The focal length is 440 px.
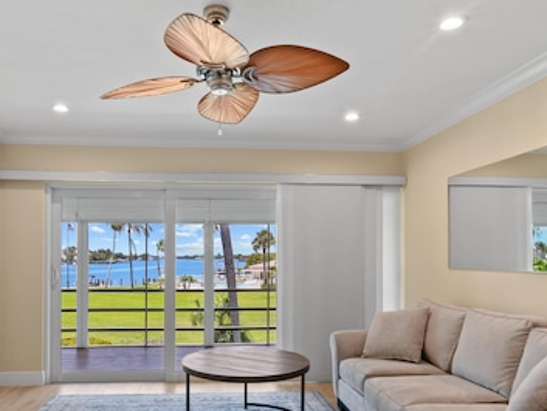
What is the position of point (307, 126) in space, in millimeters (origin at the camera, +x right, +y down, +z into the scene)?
(283, -699, 4169)

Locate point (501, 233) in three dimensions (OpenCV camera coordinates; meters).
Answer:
(1.64, 0.23, 3.42)

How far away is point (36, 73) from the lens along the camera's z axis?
285 cm

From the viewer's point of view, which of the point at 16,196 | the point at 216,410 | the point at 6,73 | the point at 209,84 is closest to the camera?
the point at 209,84

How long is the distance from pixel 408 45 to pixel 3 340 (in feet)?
13.8

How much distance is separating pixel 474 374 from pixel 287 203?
2.35 m

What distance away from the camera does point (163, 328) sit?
4.38 metres

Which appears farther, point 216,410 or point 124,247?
point 124,247

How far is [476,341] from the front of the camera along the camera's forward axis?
293 centimetres

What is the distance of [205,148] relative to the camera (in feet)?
14.8

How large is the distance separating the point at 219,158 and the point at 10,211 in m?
2.15

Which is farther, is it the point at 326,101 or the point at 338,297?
the point at 338,297

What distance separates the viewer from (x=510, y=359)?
2.65 meters

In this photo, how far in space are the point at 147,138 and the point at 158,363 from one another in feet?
7.63

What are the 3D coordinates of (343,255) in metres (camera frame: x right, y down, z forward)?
(0.70, 0.53, 4.64)

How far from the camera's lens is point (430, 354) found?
3363 mm

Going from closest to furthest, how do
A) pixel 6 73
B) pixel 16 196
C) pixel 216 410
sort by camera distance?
pixel 6 73
pixel 216 410
pixel 16 196

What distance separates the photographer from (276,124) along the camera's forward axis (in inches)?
160

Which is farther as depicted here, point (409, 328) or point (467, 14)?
point (409, 328)

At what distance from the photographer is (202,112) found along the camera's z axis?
268cm

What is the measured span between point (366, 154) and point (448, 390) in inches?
108

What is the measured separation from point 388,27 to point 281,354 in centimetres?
226

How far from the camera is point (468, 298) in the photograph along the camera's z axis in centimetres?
371
